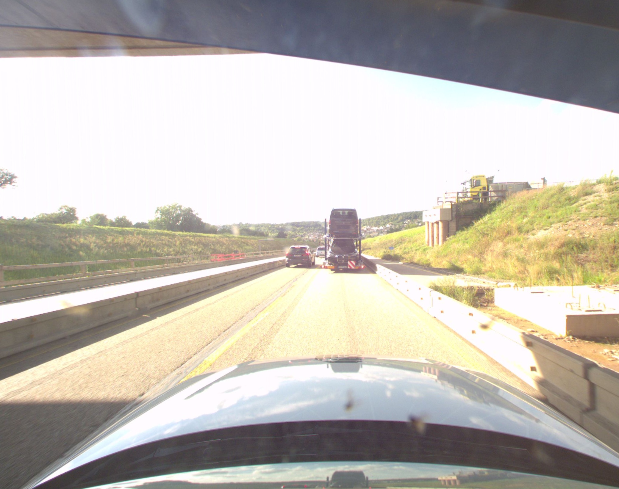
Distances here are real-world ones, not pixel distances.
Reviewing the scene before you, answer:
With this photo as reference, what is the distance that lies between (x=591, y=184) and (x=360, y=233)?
15.5 metres

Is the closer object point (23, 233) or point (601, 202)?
point (601, 202)

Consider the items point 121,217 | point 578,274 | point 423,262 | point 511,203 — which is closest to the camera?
point 578,274

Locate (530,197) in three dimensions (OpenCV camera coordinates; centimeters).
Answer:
(1807, -375, 2197)

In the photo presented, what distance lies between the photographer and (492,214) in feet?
86.3

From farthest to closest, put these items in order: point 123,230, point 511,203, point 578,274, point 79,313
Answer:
point 123,230 → point 511,203 → point 578,274 → point 79,313

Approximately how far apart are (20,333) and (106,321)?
1.45m

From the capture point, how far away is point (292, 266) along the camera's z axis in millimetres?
22053

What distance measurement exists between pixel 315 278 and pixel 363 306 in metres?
6.86

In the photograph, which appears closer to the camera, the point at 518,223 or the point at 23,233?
the point at 518,223

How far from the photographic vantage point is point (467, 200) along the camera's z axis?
3057cm

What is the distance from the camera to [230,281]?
12835 millimetres

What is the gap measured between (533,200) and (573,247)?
10270 millimetres

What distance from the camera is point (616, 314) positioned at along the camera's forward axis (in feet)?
18.8

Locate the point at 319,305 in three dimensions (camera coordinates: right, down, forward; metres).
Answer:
(0.30, 1.54, 7.41)

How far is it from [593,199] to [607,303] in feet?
45.4

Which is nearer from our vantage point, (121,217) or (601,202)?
(601,202)

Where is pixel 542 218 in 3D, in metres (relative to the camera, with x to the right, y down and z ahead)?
(15.04, -1.63, 17.23)

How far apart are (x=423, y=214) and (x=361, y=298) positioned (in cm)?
2982

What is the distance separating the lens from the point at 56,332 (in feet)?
17.2

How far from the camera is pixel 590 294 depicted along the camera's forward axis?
732 cm

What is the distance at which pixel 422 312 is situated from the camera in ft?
20.8

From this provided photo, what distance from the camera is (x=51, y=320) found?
16.9ft
